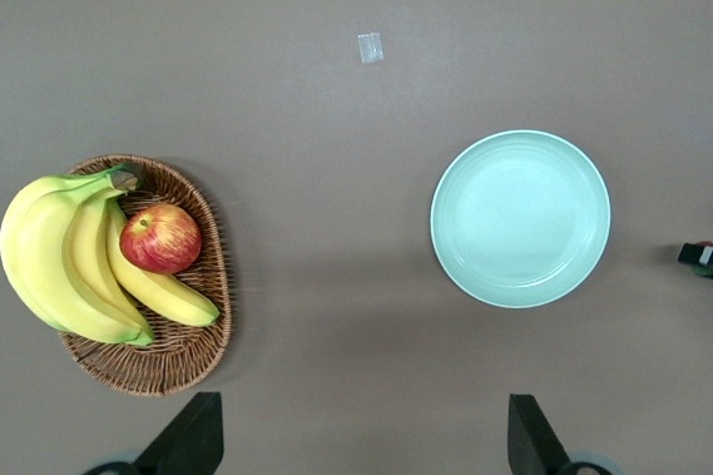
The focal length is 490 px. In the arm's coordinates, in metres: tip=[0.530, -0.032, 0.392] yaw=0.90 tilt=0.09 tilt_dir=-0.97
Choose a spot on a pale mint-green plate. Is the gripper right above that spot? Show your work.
Pale mint-green plate: pixel (520, 218)
Spot straight below the gripper: (398, 213)
Error right in the picture ≈ 0.139 m
Error up in the picture ≈ -0.007 m
Picture right, in the arm's axes = (cos(yaw), sin(yaw)) = (cos(0.90), sin(0.90)) = (0.622, 0.783)
Picture up, in the arm's axes = (-sin(yaw), cos(yaw)) = (-0.783, 0.622)
Move = error right · picture right + error up · picture up = 0.139 · (0.622, 0.783) + (-0.007) · (-0.783, 0.622) = (0.092, 0.104) m
Goal = tip + move = (0.530, -0.032) + (0.092, 0.104) = (0.622, 0.072) m
Length of the move = √(0.092² + 0.104²) = 0.139 m
Lined up (within 0.02 m)? 0.139 ≥ 0.02, so no
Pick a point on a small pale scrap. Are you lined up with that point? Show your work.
Small pale scrap: pixel (370, 43)
Spot straight below the gripper: (398, 213)
Error right in the picture ≈ -0.027 m
Error up in the picture ≈ 0.188 m
Picture right, in the arm's axes = (cos(yaw), sin(yaw)) = (cos(0.90), sin(0.90)) = (0.622, 0.783)
Picture up, in the arm's axes = (-sin(yaw), cos(yaw)) = (-0.783, 0.622)
Move = error right · picture right + error up · picture up = -0.027 · (0.622, 0.783) + 0.188 · (-0.783, 0.622) = (-0.164, 0.096) m
Goal = tip + move = (0.530, -0.032) + (-0.164, 0.096) = (0.366, 0.064) m
Length of the move = √((-0.164)² + 0.096²) = 0.190 m
Lined up (within 0.02 m)? 0.190 ≥ 0.02, so no
